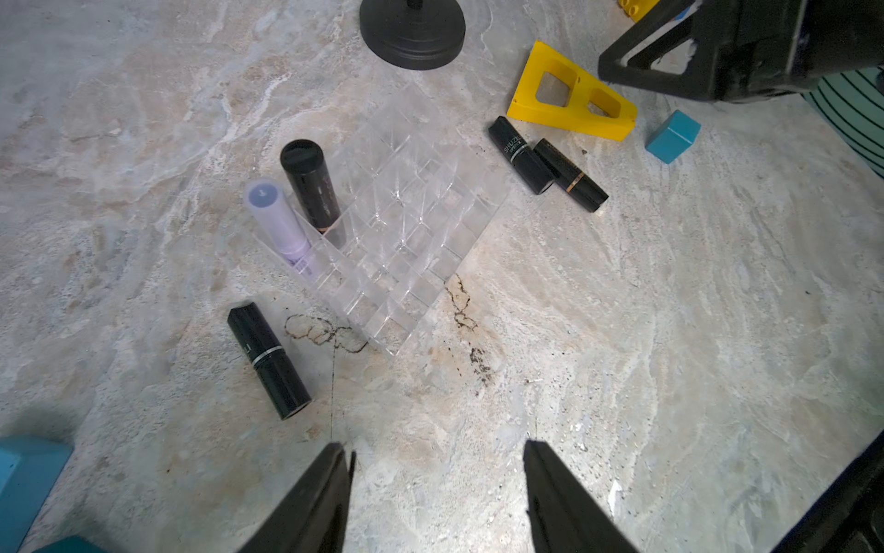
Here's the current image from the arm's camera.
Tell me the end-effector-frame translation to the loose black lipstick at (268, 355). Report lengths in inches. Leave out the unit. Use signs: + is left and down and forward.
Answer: (4.2, 1.6, 3.8)
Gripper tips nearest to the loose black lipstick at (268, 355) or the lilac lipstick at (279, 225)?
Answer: lilac lipstick
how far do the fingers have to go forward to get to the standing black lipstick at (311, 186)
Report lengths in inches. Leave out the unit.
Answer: 4.0
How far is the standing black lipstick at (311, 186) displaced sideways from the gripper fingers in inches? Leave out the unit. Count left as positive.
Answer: 2.5
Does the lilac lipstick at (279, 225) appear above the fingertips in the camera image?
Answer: yes
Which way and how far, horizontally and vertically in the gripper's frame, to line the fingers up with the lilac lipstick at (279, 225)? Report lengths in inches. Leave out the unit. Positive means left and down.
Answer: (3.1, -1.7)
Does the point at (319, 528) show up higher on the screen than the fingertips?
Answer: no
